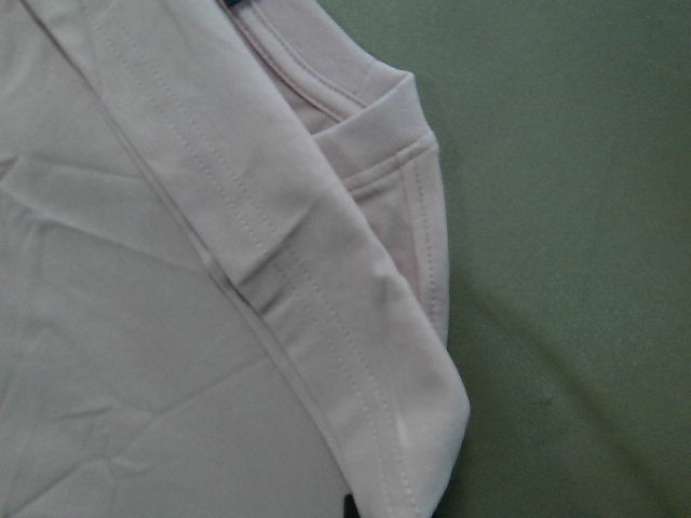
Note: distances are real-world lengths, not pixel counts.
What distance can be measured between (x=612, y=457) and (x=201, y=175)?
150 mm

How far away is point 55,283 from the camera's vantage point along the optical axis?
152 millimetres

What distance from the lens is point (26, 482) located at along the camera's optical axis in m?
0.147

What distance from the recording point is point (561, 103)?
0.157 meters

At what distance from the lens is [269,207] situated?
14.7 cm

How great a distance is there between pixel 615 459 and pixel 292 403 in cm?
9.8

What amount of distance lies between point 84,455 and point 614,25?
21.1 centimetres

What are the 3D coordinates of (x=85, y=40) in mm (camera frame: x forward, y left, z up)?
(156, 82, 68)

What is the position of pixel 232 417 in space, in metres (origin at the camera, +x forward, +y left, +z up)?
(0.148, 0.034, -0.047)

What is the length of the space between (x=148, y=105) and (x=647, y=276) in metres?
0.162

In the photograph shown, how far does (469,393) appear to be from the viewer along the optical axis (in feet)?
0.490

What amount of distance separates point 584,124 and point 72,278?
6.51 inches

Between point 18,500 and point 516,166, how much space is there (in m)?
0.181

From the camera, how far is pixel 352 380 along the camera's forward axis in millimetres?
144

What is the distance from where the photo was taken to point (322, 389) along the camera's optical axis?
14.6 cm

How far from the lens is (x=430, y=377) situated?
14.0 centimetres

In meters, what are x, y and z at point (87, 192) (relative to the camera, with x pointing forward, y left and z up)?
(0.153, 0.080, 0.020)

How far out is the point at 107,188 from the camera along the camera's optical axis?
0.504 ft
